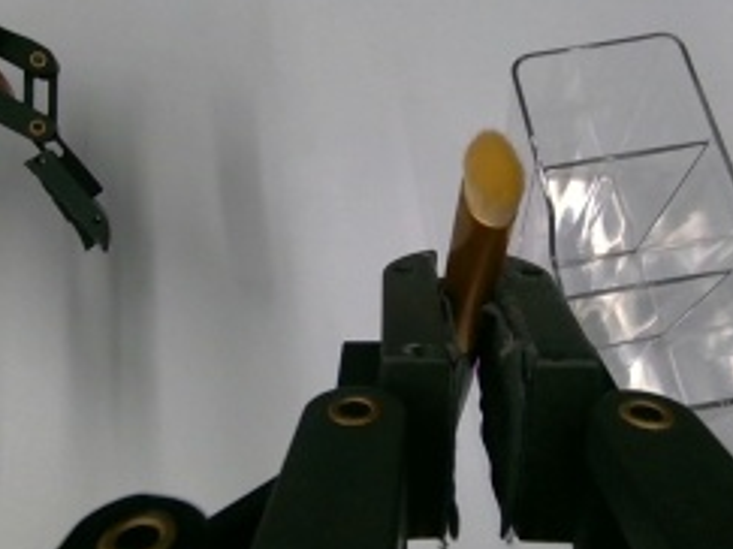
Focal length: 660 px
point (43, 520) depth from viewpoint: 11.4 inches
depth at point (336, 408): 2.9 inches
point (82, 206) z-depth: 9.3 inches
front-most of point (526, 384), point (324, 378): point (526, 384)
